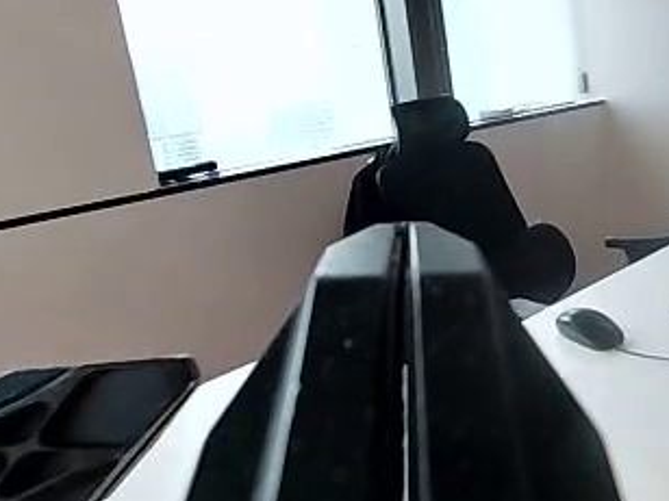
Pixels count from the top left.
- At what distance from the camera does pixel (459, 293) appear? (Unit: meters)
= 0.072
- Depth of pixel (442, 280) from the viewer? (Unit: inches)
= 2.9
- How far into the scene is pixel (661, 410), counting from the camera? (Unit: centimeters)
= 66.7
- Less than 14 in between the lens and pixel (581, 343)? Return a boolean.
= False
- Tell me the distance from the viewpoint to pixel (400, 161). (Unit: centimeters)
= 156.7
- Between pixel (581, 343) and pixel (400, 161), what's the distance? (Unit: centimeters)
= 80.5
